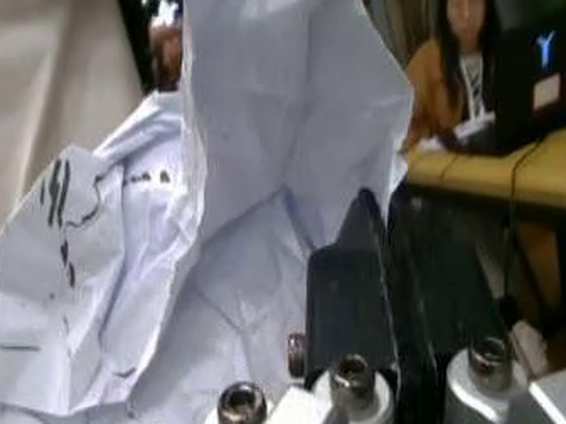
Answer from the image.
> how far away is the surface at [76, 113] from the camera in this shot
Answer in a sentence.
The surface at [76, 113] lies at roughly 2.3 feet from the camera.
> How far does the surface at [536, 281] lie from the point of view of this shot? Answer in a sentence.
The distance from the camera to the surface at [536, 281] is 7.4 feet.
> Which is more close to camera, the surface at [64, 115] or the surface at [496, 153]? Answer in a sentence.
Depth-wise, of the surface at [64, 115] and the surface at [496, 153], the nearer is the surface at [64, 115].
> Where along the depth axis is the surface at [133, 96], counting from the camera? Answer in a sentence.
The surface at [133, 96] lies at roughly 2.4 feet from the camera.
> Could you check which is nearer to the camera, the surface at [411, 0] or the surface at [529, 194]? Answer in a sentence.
Between the surface at [529, 194] and the surface at [411, 0], the nearer to the camera turns out to be the surface at [529, 194].
